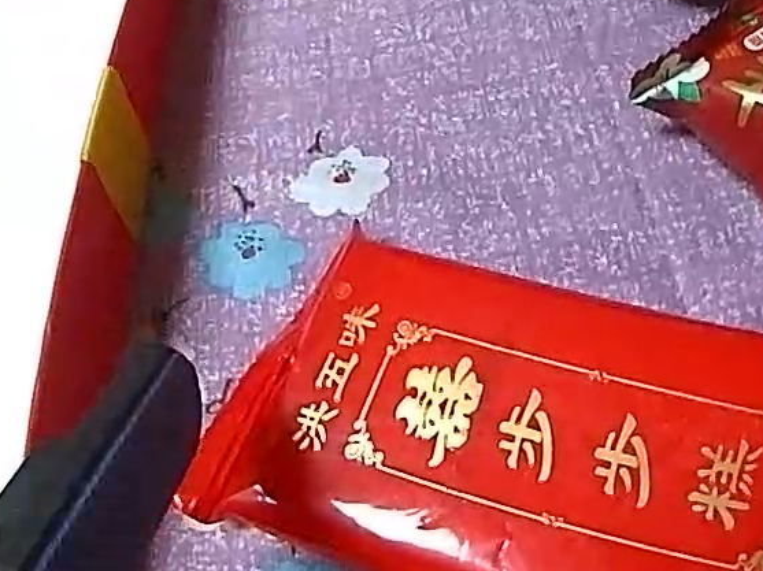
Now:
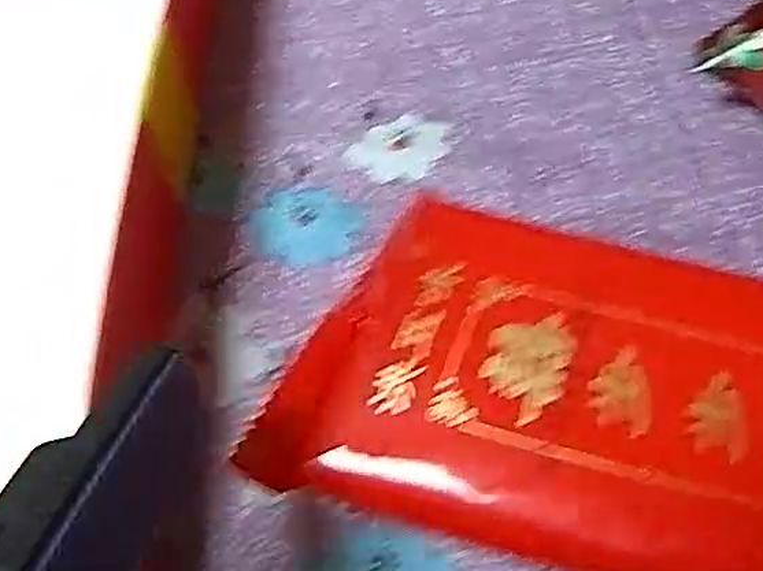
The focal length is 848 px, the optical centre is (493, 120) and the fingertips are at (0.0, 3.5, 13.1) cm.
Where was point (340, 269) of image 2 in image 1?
[279, 302]
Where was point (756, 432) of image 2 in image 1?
[664, 476]
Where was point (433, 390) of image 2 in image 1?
[351, 430]
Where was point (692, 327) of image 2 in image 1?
[609, 369]
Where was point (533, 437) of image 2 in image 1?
[442, 479]
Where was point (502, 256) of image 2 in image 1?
[423, 296]
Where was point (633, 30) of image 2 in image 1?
[580, 57]
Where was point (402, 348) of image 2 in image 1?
[324, 388]
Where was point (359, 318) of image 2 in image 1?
[288, 355]
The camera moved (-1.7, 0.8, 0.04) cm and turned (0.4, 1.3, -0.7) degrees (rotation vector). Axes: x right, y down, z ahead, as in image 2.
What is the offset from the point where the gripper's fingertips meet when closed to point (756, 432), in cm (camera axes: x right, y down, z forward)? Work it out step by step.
In image 1: (664, 476)
Lens distortion: too large to triangulate
Estimated depth: about 11.6 cm
Right of the camera: about 3.9 cm
Down from the camera: about 4.6 cm
From the fingertips = (right, down, depth) - fingertips = (3.9, 4.6, 11.6) - (0.0, 3.5, 13.1) = (3.9, 1.1, -1.5) cm
Between the fingers? maybe
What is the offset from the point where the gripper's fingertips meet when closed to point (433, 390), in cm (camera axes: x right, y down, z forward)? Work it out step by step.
In image 1: (351, 430)
Lens distortion: large, but it has little effect on this depth
Without the rotation = (351, 430) rotated by (-0.4, -1.3, 0.7) degrees = (327, 436)
Disparity in x = 327 - 433 = -106 px
Pixels from centre = 327 - 493 = -166 px
Depth = (focal length * move right - pixels from centre * move ahead) / disparity = (848 * (-1.7) - (-166) * 0.04) / (-106) = (-1441.6 - (-6.64)) / (-106) = -1434.96 / (-106) = 13.5 cm
Right of the camera: about -1.0 cm
Down from the camera: about 4.5 cm
From the fingertips = (right, down, depth) - fingertips = (-1.0, 4.5, 13.5) - (0.0, 3.5, 13.1) = (-1.0, 1.0, 0.4) cm
Between the fingers? maybe
